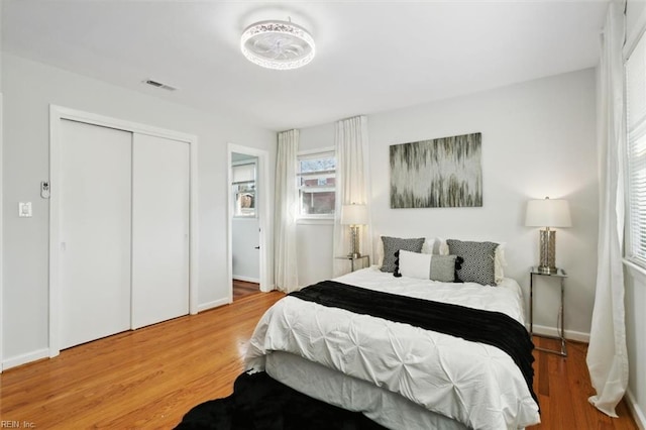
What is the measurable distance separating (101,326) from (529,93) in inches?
200

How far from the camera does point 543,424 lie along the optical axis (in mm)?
1852

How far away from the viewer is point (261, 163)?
4.96m

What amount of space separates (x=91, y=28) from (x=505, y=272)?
4.29 m

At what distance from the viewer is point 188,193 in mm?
3916

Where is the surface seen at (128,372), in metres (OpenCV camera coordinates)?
(-1.59, 1.29, 2.48)

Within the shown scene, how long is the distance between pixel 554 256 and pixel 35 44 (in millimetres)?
4908

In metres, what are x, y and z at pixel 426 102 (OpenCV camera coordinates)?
(1.28, -1.39, 3.74)

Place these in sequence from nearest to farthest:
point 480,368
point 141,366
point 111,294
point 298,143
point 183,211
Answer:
point 480,368 < point 141,366 < point 111,294 < point 183,211 < point 298,143

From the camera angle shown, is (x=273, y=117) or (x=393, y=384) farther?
(x=273, y=117)

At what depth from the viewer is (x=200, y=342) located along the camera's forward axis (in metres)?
3.04

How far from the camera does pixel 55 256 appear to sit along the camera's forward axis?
2.80 m

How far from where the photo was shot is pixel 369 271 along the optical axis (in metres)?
3.45

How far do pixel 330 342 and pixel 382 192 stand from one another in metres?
2.58

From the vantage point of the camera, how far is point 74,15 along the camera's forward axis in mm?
2100

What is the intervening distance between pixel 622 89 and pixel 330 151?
3.23m

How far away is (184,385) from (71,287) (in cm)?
165

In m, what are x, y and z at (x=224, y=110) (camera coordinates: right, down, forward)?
(-1.31, -1.39, 4.04)

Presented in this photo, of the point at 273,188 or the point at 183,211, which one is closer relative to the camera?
the point at 183,211

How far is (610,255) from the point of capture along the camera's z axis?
2.00 m

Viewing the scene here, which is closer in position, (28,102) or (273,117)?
(28,102)

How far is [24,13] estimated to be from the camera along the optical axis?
6.83 ft

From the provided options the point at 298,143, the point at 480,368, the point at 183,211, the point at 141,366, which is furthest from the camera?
the point at 298,143
